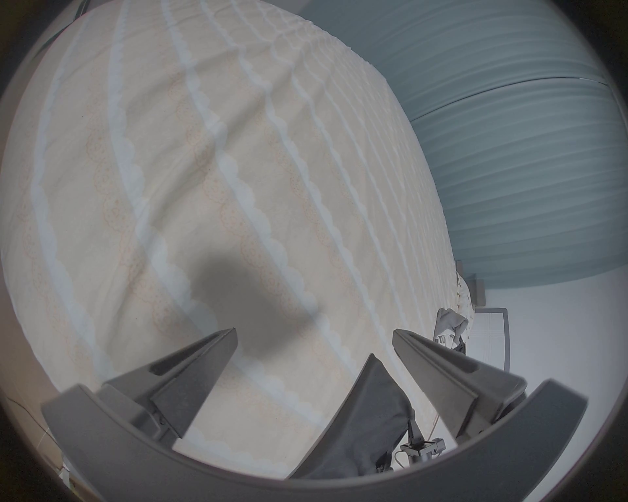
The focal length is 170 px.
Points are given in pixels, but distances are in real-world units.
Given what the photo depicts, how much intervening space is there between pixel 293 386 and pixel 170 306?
0.420 feet

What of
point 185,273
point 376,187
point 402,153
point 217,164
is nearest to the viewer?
point 185,273

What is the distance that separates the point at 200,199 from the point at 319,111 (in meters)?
0.218

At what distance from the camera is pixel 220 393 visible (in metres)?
0.093

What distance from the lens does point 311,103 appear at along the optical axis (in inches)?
7.80

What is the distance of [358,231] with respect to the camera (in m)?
0.228

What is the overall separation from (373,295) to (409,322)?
0.178 meters

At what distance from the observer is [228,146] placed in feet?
0.403

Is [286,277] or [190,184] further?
[286,277]

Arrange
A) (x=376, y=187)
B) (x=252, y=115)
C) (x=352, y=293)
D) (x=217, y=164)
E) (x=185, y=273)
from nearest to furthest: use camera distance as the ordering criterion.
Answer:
(x=185, y=273) → (x=217, y=164) → (x=252, y=115) → (x=352, y=293) → (x=376, y=187)

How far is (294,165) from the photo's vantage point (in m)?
0.169

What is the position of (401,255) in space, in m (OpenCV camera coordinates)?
(0.179, 0.009, 0.320)

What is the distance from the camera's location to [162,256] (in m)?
0.088

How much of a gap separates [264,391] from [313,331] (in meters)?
0.072

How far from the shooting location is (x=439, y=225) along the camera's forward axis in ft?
2.455

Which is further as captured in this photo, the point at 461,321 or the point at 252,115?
the point at 461,321

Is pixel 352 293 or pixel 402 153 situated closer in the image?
pixel 352 293

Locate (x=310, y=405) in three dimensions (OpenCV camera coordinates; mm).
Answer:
(-2, 165, 141)

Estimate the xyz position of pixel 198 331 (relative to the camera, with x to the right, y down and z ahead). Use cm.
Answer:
(-7.8, 5.5, 9.5)

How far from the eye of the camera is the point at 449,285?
2.524ft

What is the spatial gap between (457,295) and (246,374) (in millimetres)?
1421

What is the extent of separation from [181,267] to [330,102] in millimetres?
323

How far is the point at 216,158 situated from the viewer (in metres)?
0.116
